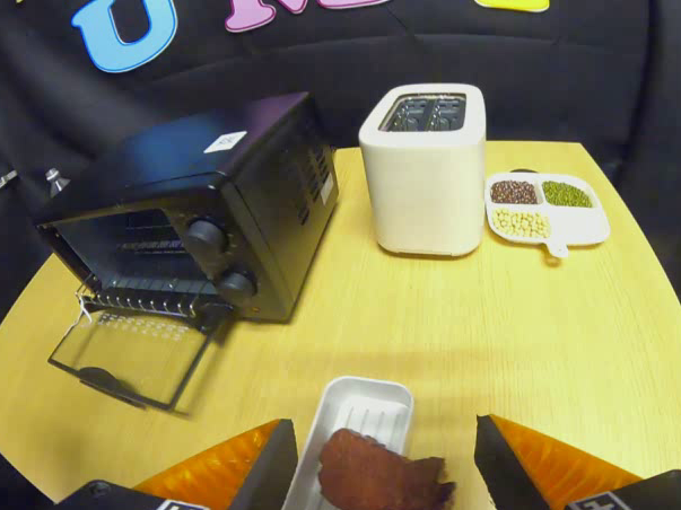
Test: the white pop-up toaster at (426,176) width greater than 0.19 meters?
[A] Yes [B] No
B
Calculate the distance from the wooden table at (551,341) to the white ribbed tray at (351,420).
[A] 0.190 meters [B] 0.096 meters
A
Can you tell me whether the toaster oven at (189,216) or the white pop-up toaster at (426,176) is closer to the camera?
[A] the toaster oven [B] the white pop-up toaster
A
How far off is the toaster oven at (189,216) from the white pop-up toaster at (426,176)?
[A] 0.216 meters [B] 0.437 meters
A
